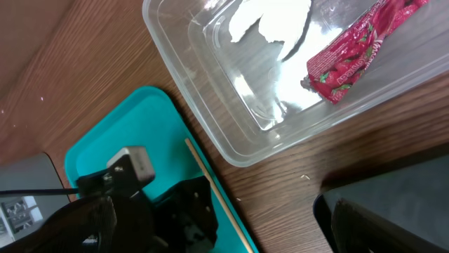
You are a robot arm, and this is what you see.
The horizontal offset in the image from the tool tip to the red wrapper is 109 mm right.
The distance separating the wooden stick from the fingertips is 258 mm.
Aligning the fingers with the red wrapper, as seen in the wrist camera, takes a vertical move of 33 mm up.
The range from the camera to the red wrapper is 216 mm.
